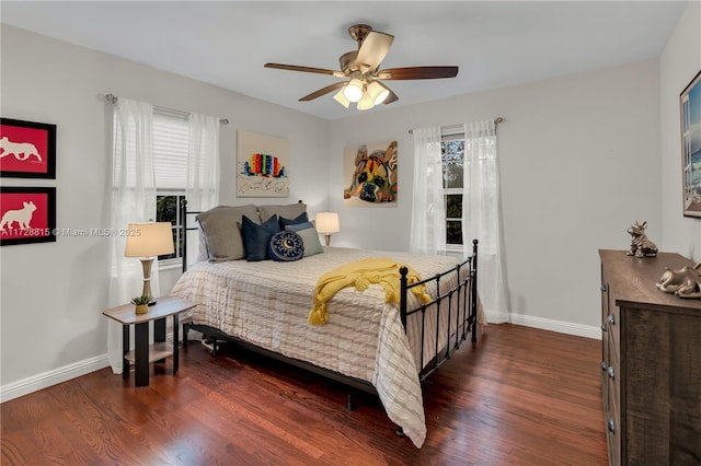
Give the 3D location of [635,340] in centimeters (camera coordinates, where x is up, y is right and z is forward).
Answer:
(-36, 95, 119)

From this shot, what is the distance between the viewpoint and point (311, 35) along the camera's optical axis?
2.61 metres

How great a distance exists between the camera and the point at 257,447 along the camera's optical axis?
1.94 meters

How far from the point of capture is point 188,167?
3502mm

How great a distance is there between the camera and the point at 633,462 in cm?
121

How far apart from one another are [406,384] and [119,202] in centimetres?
268

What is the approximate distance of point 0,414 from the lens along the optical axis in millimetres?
2283

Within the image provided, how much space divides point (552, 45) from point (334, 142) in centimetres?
305

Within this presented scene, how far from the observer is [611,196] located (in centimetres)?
333

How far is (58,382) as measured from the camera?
2.70 m

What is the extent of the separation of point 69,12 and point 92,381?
8.53ft

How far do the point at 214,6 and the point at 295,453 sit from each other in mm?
2688

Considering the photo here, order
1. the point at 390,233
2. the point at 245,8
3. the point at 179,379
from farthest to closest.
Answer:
1. the point at 390,233
2. the point at 179,379
3. the point at 245,8

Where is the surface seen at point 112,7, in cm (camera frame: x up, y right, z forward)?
(142, -150, 224)

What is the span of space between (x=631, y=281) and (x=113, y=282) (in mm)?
3479

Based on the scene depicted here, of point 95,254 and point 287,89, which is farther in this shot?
point 287,89

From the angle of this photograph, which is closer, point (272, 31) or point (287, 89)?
point (272, 31)

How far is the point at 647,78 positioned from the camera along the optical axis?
3.13 meters

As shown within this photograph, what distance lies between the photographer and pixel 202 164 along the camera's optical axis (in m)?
3.58

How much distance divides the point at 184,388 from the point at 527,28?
3.57 m

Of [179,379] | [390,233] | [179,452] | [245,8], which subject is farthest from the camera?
[390,233]

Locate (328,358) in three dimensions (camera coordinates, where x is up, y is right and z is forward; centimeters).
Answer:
(-81, -15, 230)

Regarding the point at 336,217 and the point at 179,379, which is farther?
the point at 336,217
